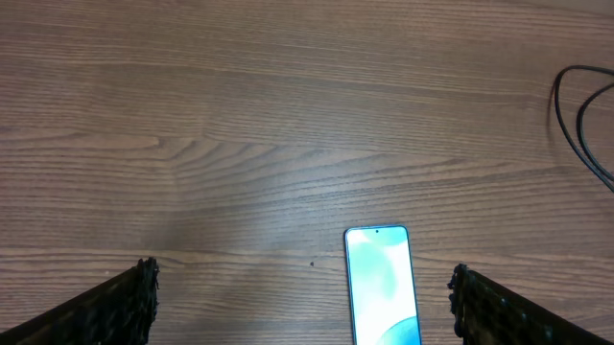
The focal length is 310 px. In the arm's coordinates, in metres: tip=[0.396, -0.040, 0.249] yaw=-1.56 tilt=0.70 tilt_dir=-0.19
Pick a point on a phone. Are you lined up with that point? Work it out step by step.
Phone: pixel (380, 274)
Spot straight below the gripper: (265, 255)
Gap right in the picture ≈ 0.127 m
Gap up in the picture ≈ -0.018 m
Picture right, in the arm's axes = (cos(yaw), sin(yaw)) = (cos(-1.56), sin(-1.56)) = (0.011, -1.000)
Picture up, in the arm's axes = (-sin(yaw), cos(yaw)) = (1.000, 0.011)
Move = gap right × picture right + gap up × picture up = 0.127 × (0.011, -1.000) + (-0.018) × (1.000, 0.011) = (-0.017, -0.127) m
Target = tip + move = (0.396, -0.040) + (-0.017, -0.127) = (0.379, -0.167) m
Length of the move = √((-0.017)² + (-0.127)²) = 0.128 m
Lined up (within 0.02 m)? 0.128 ≥ 0.02, so no
